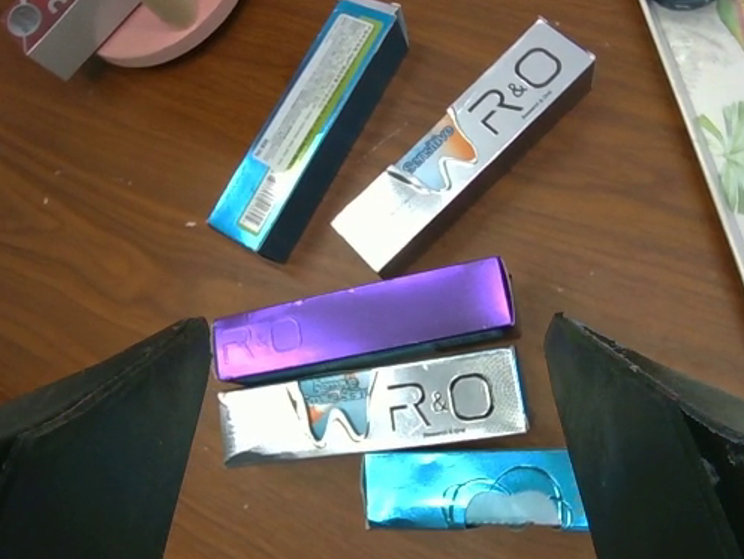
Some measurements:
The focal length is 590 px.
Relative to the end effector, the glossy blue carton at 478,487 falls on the right.
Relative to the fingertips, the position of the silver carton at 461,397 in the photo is lower.
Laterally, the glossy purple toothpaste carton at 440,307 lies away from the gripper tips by 3.5 centimeters to the right.
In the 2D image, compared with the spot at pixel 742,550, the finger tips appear higher.
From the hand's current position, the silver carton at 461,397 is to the right.
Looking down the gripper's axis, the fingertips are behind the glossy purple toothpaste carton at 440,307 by 11.0 centimeters.
